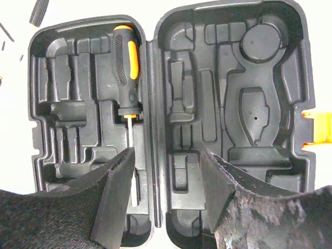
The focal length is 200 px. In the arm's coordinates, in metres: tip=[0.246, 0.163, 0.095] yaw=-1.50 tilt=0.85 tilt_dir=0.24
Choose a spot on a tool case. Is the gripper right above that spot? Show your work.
Tool case: pixel (228, 103)
Spot straight below the gripper: (181, 140)
Error right in the picture ≈ 0.050 m
Error up in the picture ≈ 0.041 m
Picture right, in the arm's axes = (cos(yaw), sin(yaw)) = (cos(-1.50), sin(-1.50)) = (0.071, -0.997)
Picture up, in the arm's axes = (-sin(yaw), cos(yaw)) = (0.997, 0.071)
Move = error right * picture right + error up * picture up = 0.050 * (0.071, -0.997) + 0.041 * (0.997, 0.071) = (0.044, -0.047) m
Goal = tip + move = (0.246, 0.163) + (0.044, -0.047) = (0.290, 0.116) m
Distance to move = sqrt(0.044^2 + (-0.047)^2) = 0.064 m
Lined up (within 0.02 m)? 0.064 >= 0.02, so no
